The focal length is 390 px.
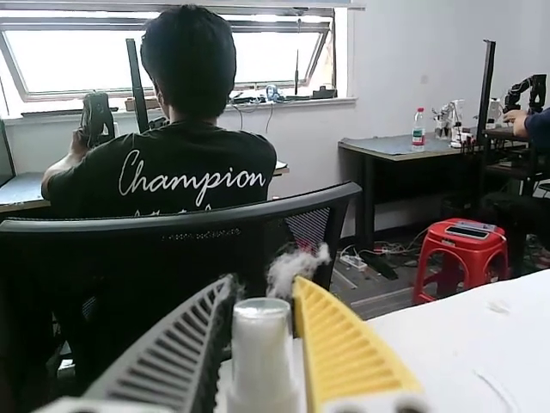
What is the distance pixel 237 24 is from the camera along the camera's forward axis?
6.228ft

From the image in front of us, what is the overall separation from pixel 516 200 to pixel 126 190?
1417 millimetres

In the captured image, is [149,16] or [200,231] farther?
[149,16]

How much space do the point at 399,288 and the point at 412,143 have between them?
661mm

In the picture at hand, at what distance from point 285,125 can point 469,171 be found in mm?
923

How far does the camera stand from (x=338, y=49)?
6.642 ft

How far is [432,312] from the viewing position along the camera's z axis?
1.780 ft

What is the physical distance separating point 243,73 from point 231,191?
1463mm

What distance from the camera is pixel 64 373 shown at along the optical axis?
0.665 metres

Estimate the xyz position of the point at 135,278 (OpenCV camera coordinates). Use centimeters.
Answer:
(-18.5, 9.3, 51.3)

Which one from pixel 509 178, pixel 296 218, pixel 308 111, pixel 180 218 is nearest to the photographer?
pixel 180 218

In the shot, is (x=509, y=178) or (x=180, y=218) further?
(x=509, y=178)

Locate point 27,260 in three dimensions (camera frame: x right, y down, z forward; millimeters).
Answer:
(-299, 63, 471)

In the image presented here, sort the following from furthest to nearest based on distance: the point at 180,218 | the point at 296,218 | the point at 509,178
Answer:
the point at 509,178, the point at 296,218, the point at 180,218

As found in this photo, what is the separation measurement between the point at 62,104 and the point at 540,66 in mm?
2638

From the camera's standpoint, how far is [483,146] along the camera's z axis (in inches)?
67.92

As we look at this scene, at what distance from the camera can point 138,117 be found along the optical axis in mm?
1307

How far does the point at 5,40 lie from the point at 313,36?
141.2 cm

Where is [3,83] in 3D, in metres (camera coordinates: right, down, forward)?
(-1.157, -0.527, 1.652)

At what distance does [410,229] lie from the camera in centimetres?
228.3

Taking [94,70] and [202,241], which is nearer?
[202,241]

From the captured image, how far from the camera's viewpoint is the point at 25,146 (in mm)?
1676

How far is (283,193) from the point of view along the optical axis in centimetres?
203.2
